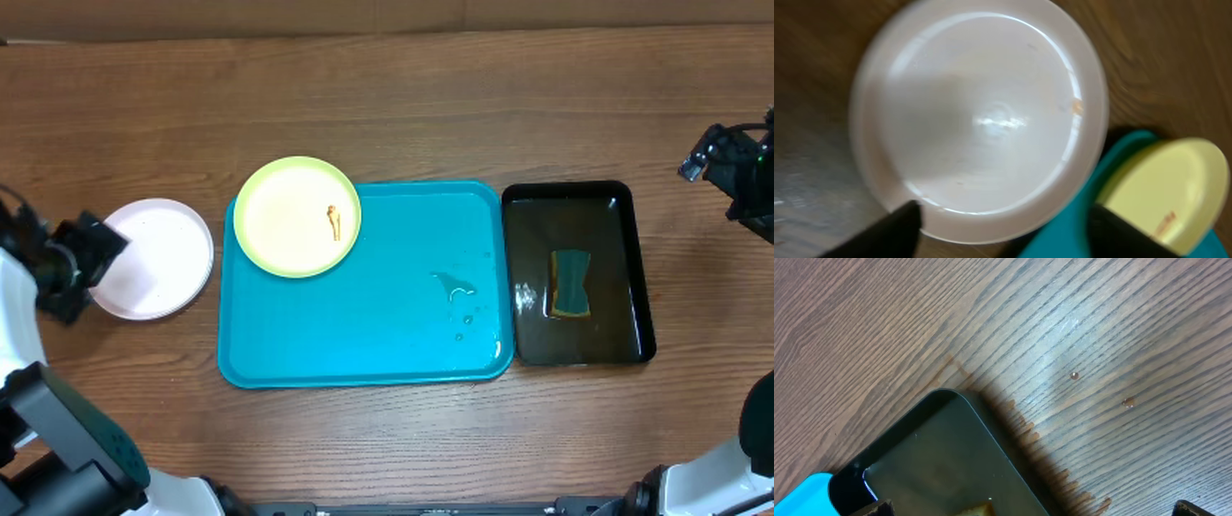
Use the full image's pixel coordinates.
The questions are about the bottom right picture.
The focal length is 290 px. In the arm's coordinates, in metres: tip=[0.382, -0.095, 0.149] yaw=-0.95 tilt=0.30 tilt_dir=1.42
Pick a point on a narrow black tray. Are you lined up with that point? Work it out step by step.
Narrow black tray: pixel (929, 455)
Where the gripper would land: (1072, 411)
Offset right in the image ≈ -0.138 m
Offset up in the image ≈ -0.051 m
Image right, in the arm's axes = (cos(yaw), sin(yaw)) = (cos(-0.95), sin(-0.95)) = (0.582, -0.813)
Image up, in the arm's axes = (-sin(yaw), cos(yaw)) = (0.813, 0.582)
Move = offset right × image right + offset up × image up = -0.138 × (0.582, -0.813) + (-0.051) × (0.813, 0.582) = (-0.122, 0.083) m
Target = tip + move = (0.382, -0.095) + (-0.122, 0.083) = (0.260, -0.012) m
Distance to move = √((-0.122)² + 0.083²) = 0.148 m
Lined up (within 0.02 m)? 0.148 ≥ 0.02, so no
